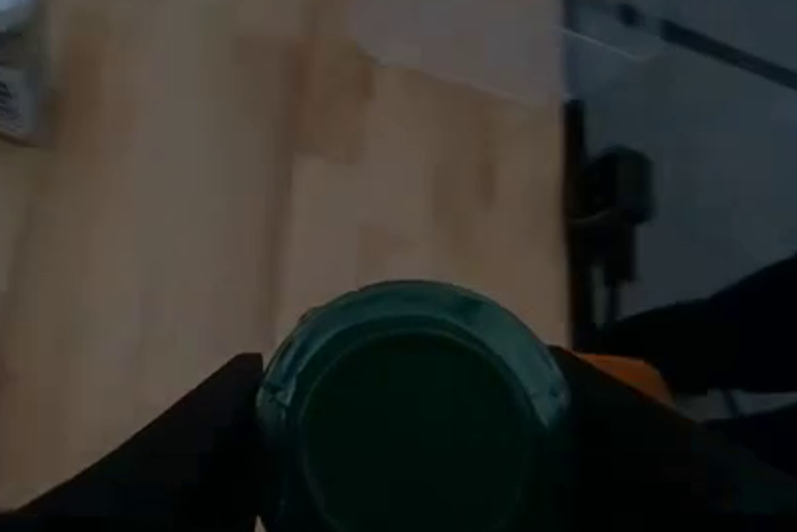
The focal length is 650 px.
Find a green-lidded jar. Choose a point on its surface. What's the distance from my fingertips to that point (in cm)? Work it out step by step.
Where the fingertips would meet: at (389, 386), depth: about 11.0 cm
Green-lidded jar: at (415, 389), depth: about 8.1 cm
Ahead = object depth - fingertip depth = 8.1 - 11.0 = -2.9 cm
Right of the fingertips: about 0.1 cm
Down from the fingertips: about -0.4 cm
Straight-line distance = sqrt(ahead^2 + right^2 + down^2) = sqrt((-2.9)^2 + 0.1^2 + (-0.4)^2) = 2.9 cm
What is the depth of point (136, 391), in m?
0.327
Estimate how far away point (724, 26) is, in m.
1.904
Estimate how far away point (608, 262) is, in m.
0.430
